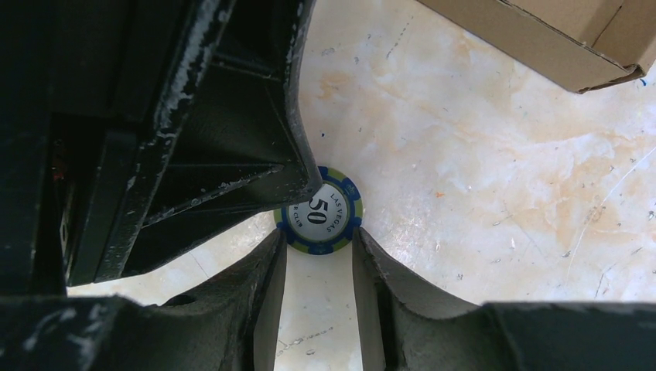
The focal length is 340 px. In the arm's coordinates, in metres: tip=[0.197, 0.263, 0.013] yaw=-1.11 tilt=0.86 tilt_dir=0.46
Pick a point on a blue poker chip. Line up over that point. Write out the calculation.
Blue poker chip: pixel (317, 222)
Going straight down, the gripper lands at: (319, 233)
Gap right in the picture ≈ -0.001 m
Gap up in the picture ≈ 0.005 m
Picture right, in the arm's axes = (cos(yaw), sin(yaw)) = (cos(-1.11), sin(-1.11)) = (0.445, -0.896)
Picture up, in the arm's axes = (-sin(yaw), cos(yaw)) = (0.896, 0.445)
Move = gap right × picture right + gap up × picture up = -0.001 × (0.445, -0.896) + 0.005 × (0.896, 0.445) = (0.004, 0.003) m
New position = tip + move = (0.197, 0.263) + (0.004, 0.003) = (0.201, 0.266) m
Length of the move = √(0.004² + 0.003²) = 0.005 m
Already lined up (within 0.02 m)? 0.005 < 0.02, so yes
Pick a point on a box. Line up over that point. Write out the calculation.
Box: pixel (561, 38)
Going straight down, the gripper lands at: (319, 233)
Gap right in the picture ≈ 0.086 m
Gap up in the picture ≈ 0.074 m
Picture right, in the arm's axes = (cos(yaw), sin(yaw)) = (cos(-1.11), sin(-1.11)) = (0.445, -0.896)
Picture up, in the arm's axes = (-sin(yaw), cos(yaw)) = (0.896, 0.445)
Move = gap right × picture right + gap up × picture up = 0.086 × (0.445, -0.896) + 0.074 × (0.896, 0.445) = (0.105, -0.044) m
New position = tip + move = (0.197, 0.263) + (0.105, -0.044) = (0.302, 0.219) m
Length of the move = √(0.105² + (-0.044)²) = 0.114 m
Already lined up (within 0.02 m)? 0.114 ≥ 0.02, so no
